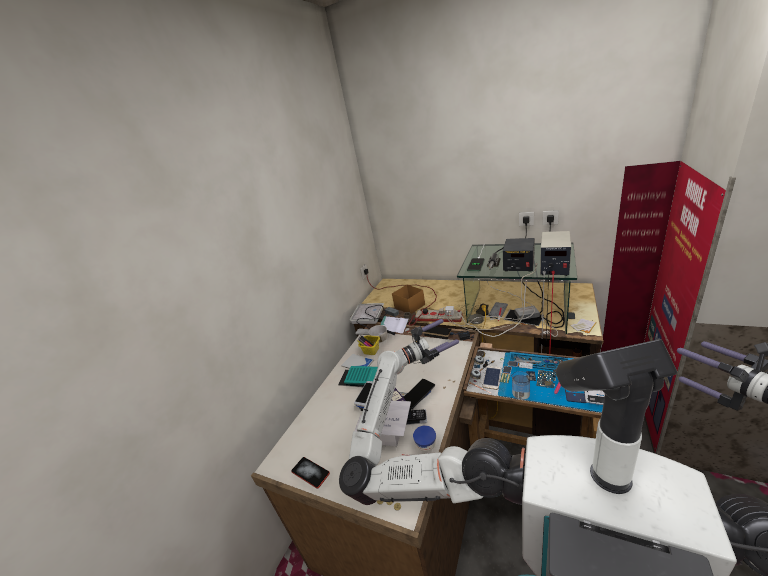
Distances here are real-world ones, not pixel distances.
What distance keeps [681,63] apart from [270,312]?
2.141 meters

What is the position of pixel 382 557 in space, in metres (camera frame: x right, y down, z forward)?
(-0.006, 0.993, 1.247)

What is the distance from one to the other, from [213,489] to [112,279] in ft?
3.003

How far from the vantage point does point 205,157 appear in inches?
50.63

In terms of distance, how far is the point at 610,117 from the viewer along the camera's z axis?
1.654 meters

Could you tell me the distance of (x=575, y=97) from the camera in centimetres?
167.0

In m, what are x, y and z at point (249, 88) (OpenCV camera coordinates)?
(-0.581, -0.861, 1.461)

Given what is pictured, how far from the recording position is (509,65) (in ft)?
5.615

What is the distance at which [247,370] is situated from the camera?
1502 millimetres

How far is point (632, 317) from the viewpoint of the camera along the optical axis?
2.071 metres

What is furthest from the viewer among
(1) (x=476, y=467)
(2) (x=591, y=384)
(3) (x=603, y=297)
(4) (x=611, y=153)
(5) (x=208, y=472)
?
(3) (x=603, y=297)

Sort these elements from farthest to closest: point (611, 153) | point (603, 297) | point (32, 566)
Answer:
point (603, 297)
point (611, 153)
point (32, 566)

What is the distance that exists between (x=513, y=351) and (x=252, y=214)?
1394 mm

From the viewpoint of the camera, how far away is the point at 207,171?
4.250ft

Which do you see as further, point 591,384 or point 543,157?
point 543,157

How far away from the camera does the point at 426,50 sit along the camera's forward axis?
5.976 feet

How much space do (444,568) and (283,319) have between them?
1272 millimetres

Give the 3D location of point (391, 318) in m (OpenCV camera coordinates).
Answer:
(0.047, 0.190, 2.113)

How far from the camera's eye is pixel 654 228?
1.803 m

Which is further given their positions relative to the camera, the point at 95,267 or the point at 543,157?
the point at 543,157

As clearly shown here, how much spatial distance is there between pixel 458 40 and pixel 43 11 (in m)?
1.634

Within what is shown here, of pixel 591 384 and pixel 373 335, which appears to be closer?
pixel 591 384

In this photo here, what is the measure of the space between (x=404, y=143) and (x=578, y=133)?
95.2cm
